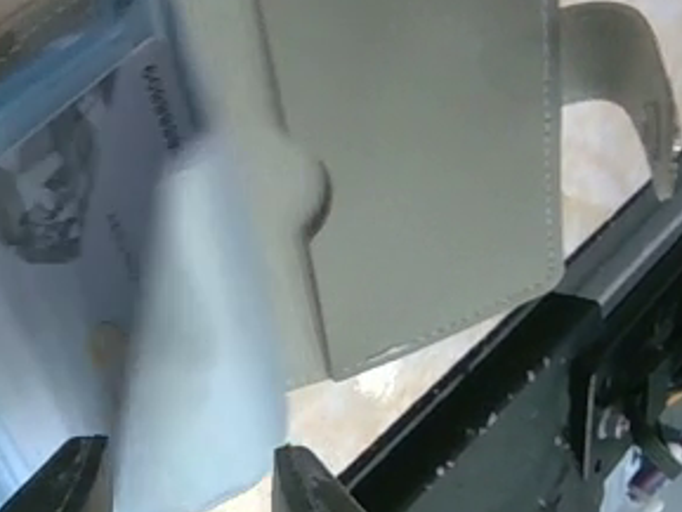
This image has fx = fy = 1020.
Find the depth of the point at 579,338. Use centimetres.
The depth is 37.8 centimeters.
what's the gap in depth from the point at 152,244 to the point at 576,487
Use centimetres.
23.9 centimeters farther.
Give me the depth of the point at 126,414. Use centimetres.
About 18.1 centimeters from the camera.
